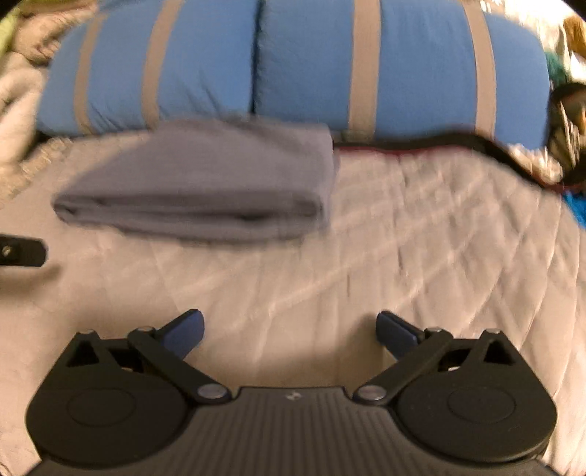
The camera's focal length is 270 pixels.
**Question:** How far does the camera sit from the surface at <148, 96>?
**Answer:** about 419 millimetres

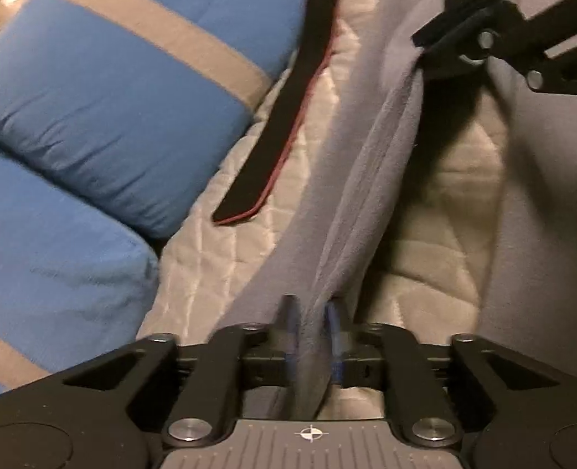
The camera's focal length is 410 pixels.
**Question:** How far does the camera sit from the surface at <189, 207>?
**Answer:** about 437 millimetres

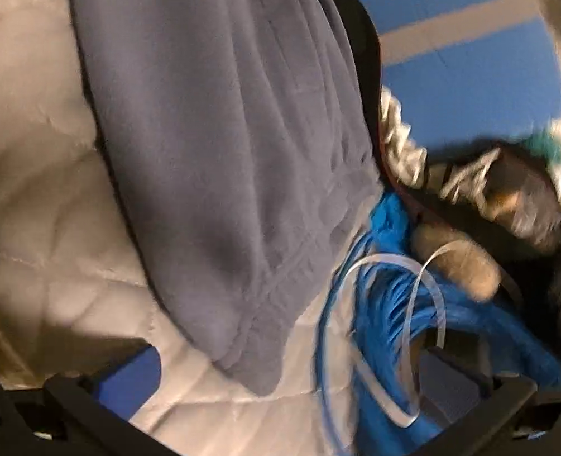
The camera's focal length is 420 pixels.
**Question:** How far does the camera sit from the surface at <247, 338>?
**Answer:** about 184 millimetres

